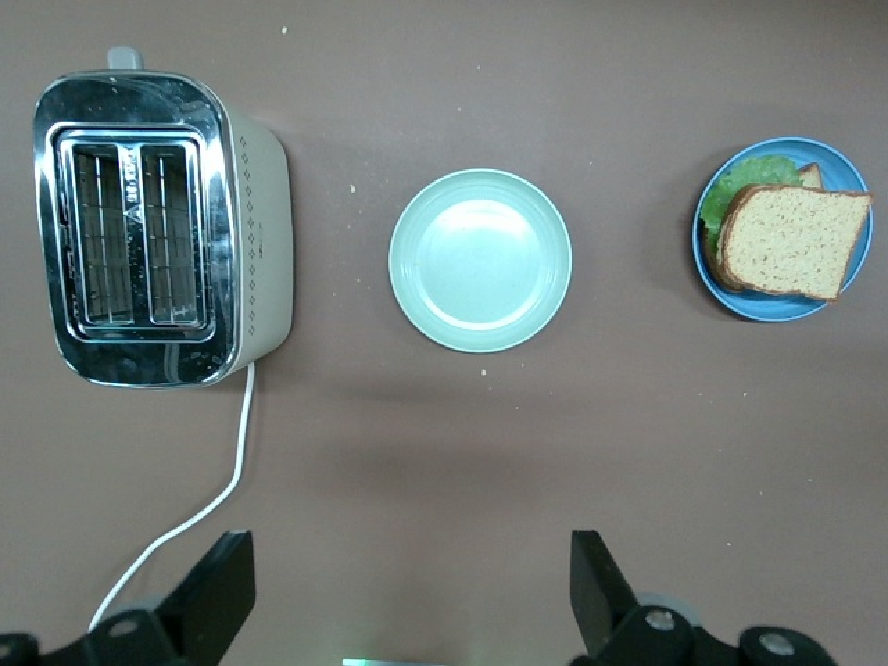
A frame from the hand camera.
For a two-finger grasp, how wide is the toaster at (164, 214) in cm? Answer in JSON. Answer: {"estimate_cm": 21.7}
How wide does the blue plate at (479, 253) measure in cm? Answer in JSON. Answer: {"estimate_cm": 19.8}
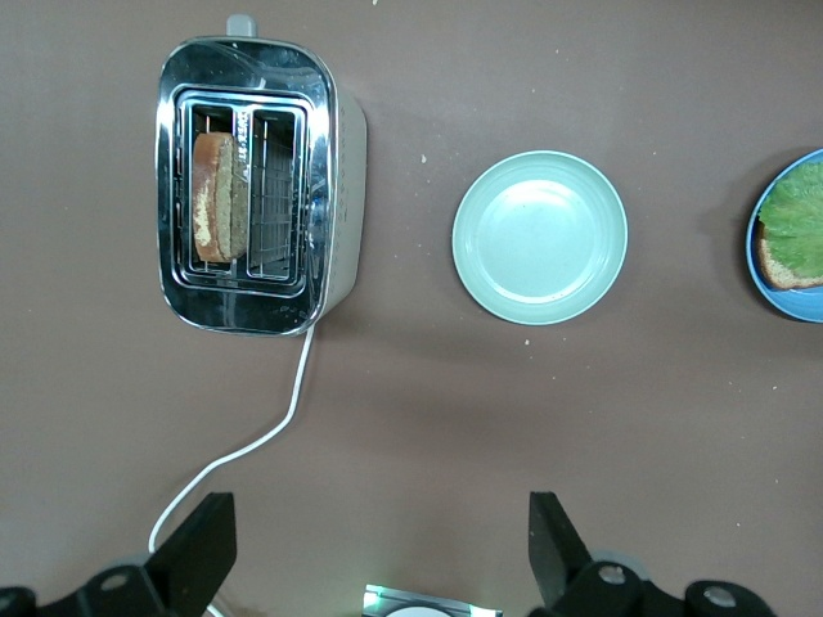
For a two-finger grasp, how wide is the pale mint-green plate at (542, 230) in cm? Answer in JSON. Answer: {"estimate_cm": 19.7}
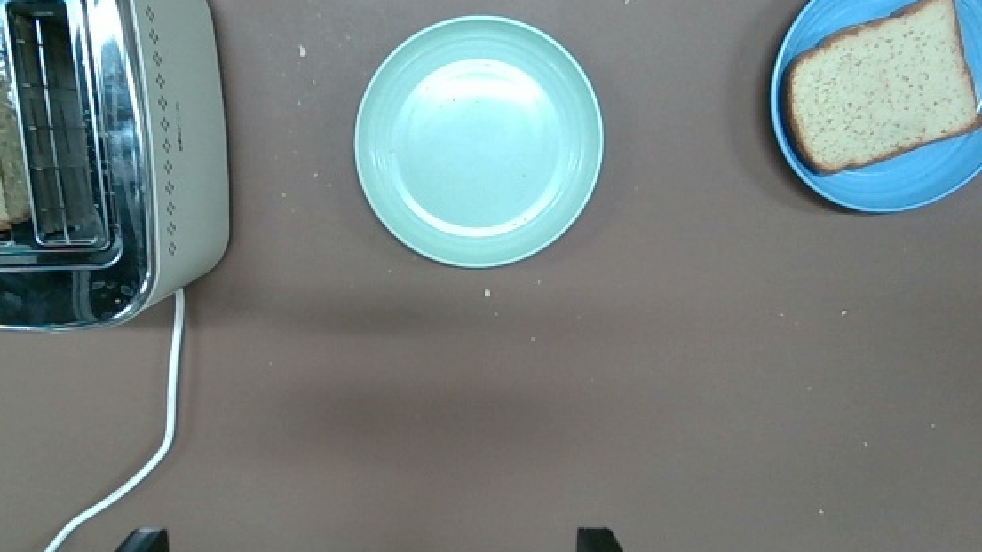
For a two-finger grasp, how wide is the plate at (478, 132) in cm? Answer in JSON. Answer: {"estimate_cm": 19.8}
